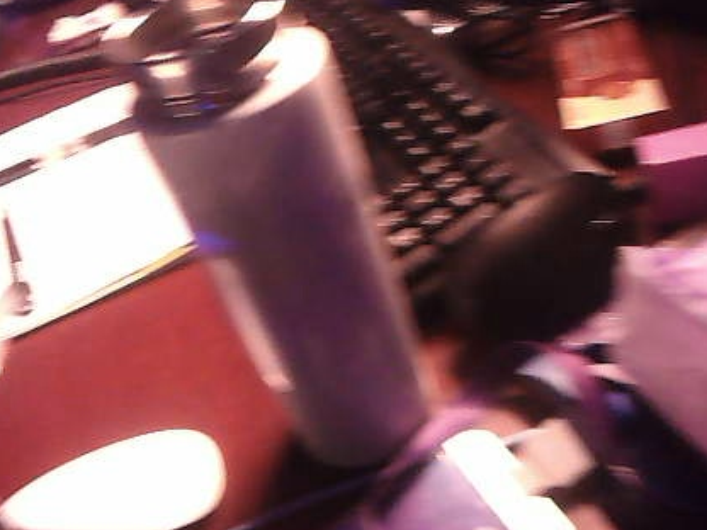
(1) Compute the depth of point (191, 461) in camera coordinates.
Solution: Approximately 35.7 cm.
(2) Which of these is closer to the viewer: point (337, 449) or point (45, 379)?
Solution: Point (337, 449) is nearer the lens.
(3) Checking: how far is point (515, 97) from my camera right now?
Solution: 51.9 cm.
